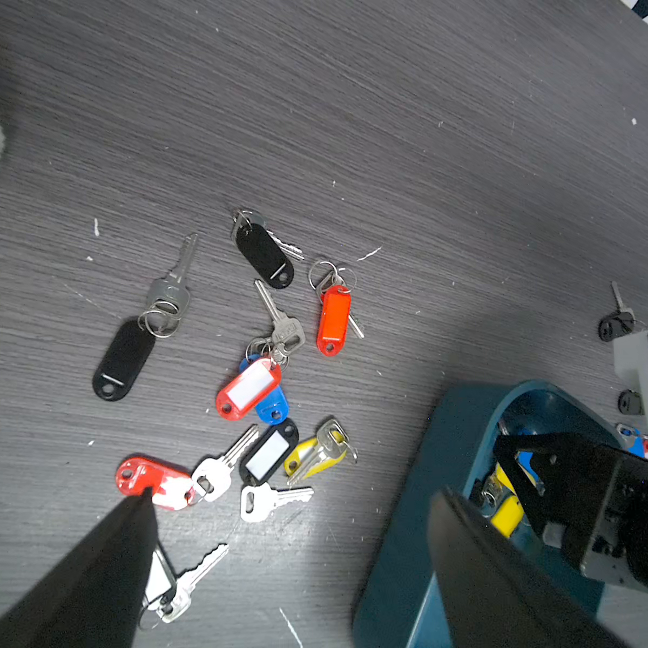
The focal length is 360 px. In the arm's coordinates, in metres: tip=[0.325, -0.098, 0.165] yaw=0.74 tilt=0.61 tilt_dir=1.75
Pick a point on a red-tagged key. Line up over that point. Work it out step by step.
Red-tagged key: at (256, 381)
Going straight down, the gripper lands at: (203, 406)
Offset right in the image ≈ 0.033 m
Offset up in the image ≈ 0.015 m
Image right, in the arm's axes = (cos(yaw), sin(yaw)) = (cos(0.74), sin(0.74)) = (0.738, 0.674)
Image up, in the arm's axes = (-sin(yaw), cos(yaw)) = (-0.674, 0.738)
Move = offset right * image right + offset up * image up = 0.033 * (0.738, 0.674) + 0.015 * (-0.674, 0.738) = (0.014, 0.033) m
New position = tip + move = (0.325, -0.098) + (0.014, 0.033) = (0.339, -0.065) m
Length of the move = sqrt(0.014^2 + 0.033^2) = 0.036 m
Already lined up (within 0.02 m)? 0.036 >= 0.02, so no
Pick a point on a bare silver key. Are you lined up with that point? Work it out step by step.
Bare silver key: at (191, 576)
Going straight down, the gripper lands at: (203, 406)
Offset right in the image ≈ -0.007 m
Offset up in the image ≈ -0.103 m
Image right, in the arm's axes = (cos(yaw), sin(yaw)) = (cos(0.74), sin(0.74)) = (0.738, 0.674)
Image up, in the arm's axes = (-sin(yaw), cos(yaw)) = (-0.674, 0.738)
Move = offset right * image right + offset up * image up = -0.007 * (0.738, 0.674) + (-0.103) * (-0.674, 0.738) = (0.064, -0.081) m
New position = tip + move = (0.325, -0.098) + (0.064, -0.081) = (0.389, -0.179) m
Length of the move = sqrt(0.064^2 + (-0.081)^2) = 0.103 m
Lined up (within 0.02 m)? 0.103 >= 0.02, so no
